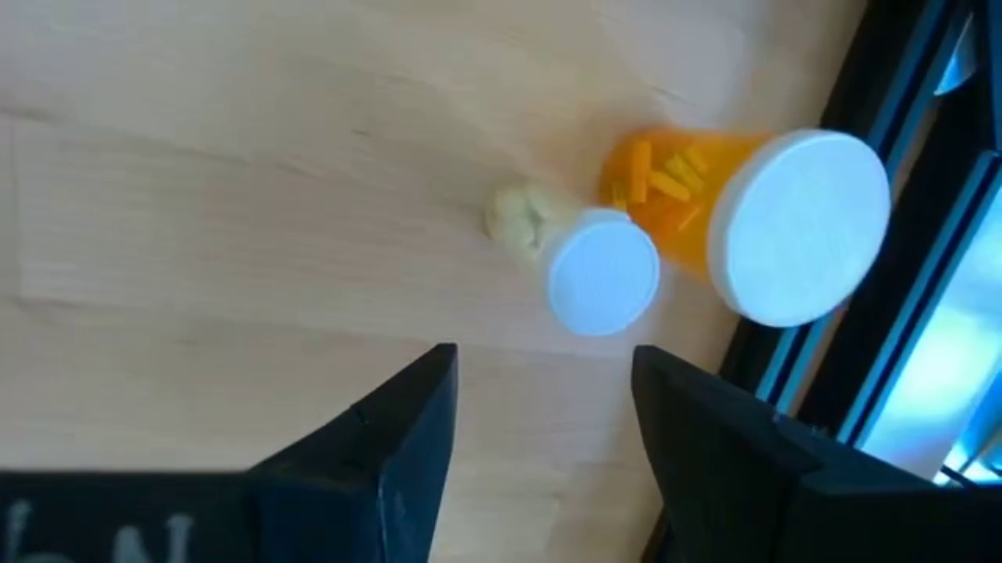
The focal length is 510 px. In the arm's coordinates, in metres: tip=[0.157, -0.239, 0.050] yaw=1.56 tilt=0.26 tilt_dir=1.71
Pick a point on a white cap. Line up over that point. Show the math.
White cap: at (603, 272)
Spot straight below the gripper: (483, 281)
Error right in the picture ~ 0.016 m
Error up in the picture ~ 0.017 m
Picture right, in the arm's axes = (cos(yaw), sin(yaw)) = (cos(1.56), sin(1.56)) = (0.011, 1.000)
Picture up, in the arm's axes = (-sin(yaw), cos(yaw)) = (-1.000, 0.011)
Move = error right * picture right + error up * picture up = 0.016 * (0.011, 1.000) + 0.017 * (-1.000, 0.011) = (-0.017, 0.016) m
Target = tip + move = (0.157, -0.239) + (-0.017, 0.016) = (0.140, -0.223) m
Length of the move = sqrt((-0.017)**2 + 0.016**2) = 0.023 m
Lined up already (within 0.02 m)? 0.023 >= 0.02, so no
